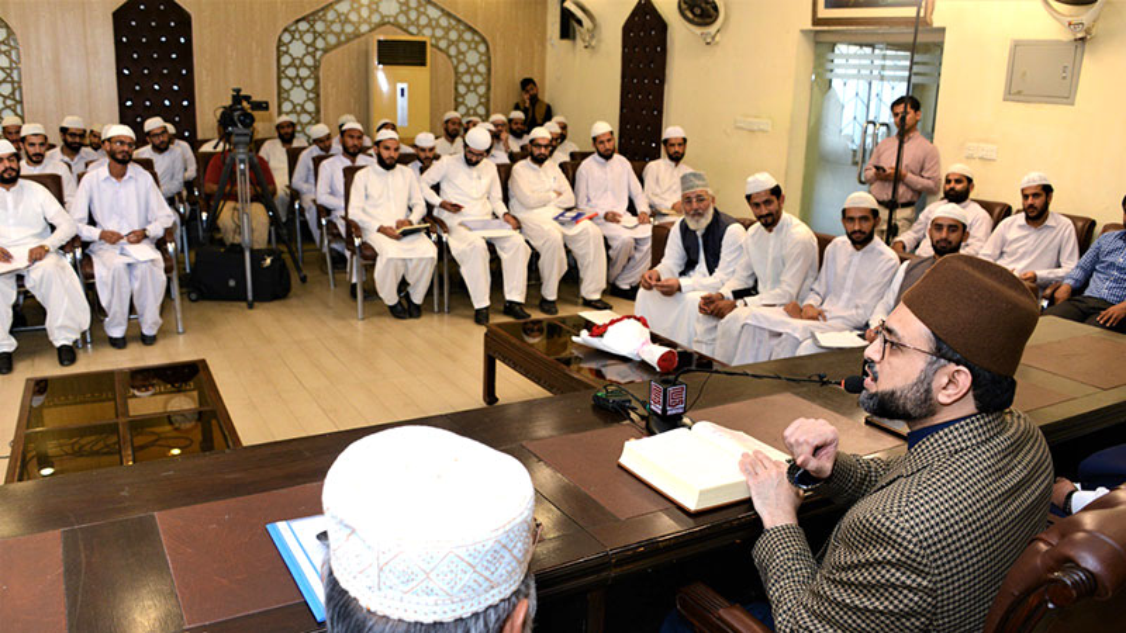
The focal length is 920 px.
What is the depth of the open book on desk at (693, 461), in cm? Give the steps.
Opposite edges: (618, 464), (788, 456)
Real size ≈ 36.9 cm
Size in pixels = √((788 - 618)² + (464 - 456)²) = 170 px
Distance = focal length · real size / size in pixels = 920 · 36.9 / 170 = 199.7 cm
